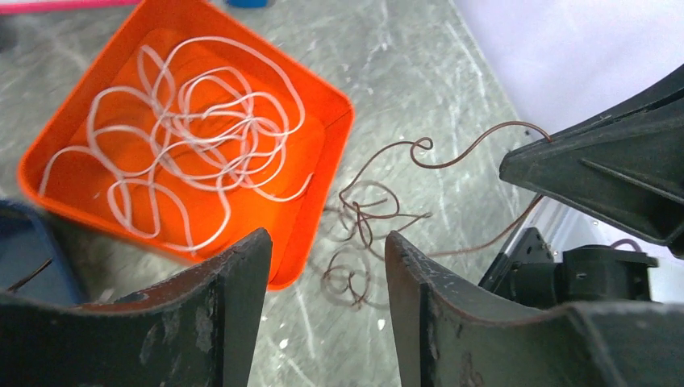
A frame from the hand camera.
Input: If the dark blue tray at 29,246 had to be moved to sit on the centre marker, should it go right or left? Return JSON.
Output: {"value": "right"}
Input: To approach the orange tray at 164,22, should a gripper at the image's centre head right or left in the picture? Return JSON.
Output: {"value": "left"}
